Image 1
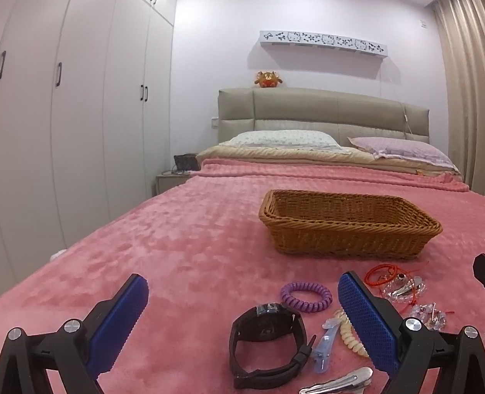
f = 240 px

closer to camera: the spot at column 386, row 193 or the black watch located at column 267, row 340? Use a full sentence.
Looking at the spot at column 386, row 193 and the black watch located at column 267, row 340, the camera sits closer to the black watch located at column 267, row 340.
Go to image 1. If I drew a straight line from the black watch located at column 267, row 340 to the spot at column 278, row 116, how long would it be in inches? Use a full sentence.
The black watch located at column 267, row 340 and the spot at column 278, row 116 are 70.7 in apart.
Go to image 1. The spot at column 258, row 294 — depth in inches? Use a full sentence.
The distance from the camera to the spot at column 258, row 294 is 9.5 in.
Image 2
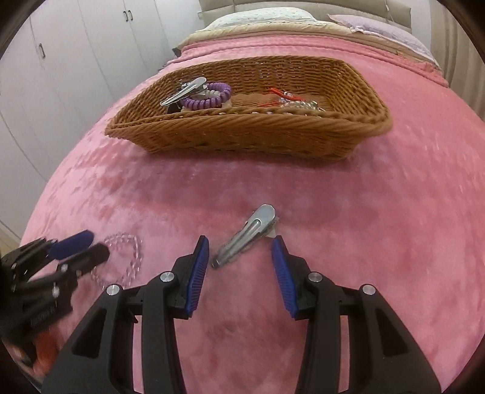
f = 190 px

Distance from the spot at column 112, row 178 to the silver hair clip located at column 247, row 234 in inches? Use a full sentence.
The straight-line distance between the silver hair clip located at column 247, row 234 and the spot at column 112, row 178 is 7.5 in.
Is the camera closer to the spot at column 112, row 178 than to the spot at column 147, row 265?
no
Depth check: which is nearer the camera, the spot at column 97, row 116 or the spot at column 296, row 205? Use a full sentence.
Of the two, the spot at column 97, row 116 and the spot at column 296, row 205, the one nearest the camera is the spot at column 296, row 205.
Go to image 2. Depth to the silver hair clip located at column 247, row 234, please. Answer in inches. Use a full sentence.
The range from the camera to the silver hair clip located at column 247, row 234 is 4.9 in.
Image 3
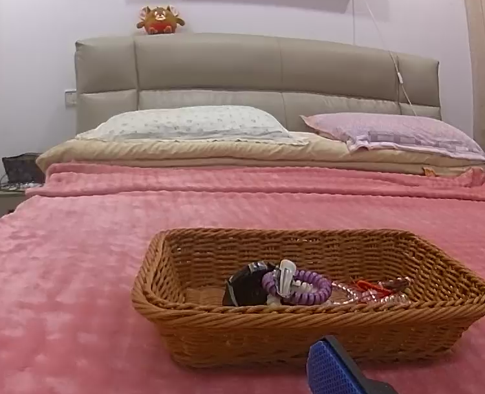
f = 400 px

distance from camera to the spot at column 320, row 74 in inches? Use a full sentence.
Measured from the camera, the spot at column 320, row 74 is 72.6 in away.
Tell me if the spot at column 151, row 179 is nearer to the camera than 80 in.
yes
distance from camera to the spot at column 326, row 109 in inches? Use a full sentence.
The scene depth at the spot at column 326, row 109 is 71.7 in.
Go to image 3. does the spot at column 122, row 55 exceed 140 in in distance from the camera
no
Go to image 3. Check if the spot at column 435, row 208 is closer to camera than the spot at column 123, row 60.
yes
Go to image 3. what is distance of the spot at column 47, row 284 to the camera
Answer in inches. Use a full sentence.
From the lens, the spot at column 47, row 284 is about 15.2 in away.
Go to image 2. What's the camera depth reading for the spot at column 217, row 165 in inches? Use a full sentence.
From where the picture was taken, the spot at column 217, row 165 is about 6.8 in away.
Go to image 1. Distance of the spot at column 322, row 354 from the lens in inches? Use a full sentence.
Relative to the camera, the spot at column 322, row 354 sits at a depth of 5.6 in.
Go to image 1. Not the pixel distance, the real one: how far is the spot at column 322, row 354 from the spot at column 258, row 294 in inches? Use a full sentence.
The estimated distance from the spot at column 258, row 294 to the spot at column 322, row 354 is 4.2 in.
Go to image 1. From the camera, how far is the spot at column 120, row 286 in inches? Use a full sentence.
Relative to the camera, the spot at column 120, row 286 sits at a depth of 9.4 in.
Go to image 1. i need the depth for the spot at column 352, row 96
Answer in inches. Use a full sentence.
Along the camera's viewing axis, the spot at column 352, row 96 is 66.5 in out.
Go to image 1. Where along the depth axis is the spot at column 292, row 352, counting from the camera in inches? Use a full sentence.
The distance from the camera to the spot at column 292, row 352 is 6.3 in.
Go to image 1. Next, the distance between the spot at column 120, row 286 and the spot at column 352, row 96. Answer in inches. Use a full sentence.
Going straight from the spot at column 120, row 286 to the spot at column 352, row 96 covers 79.6 in.
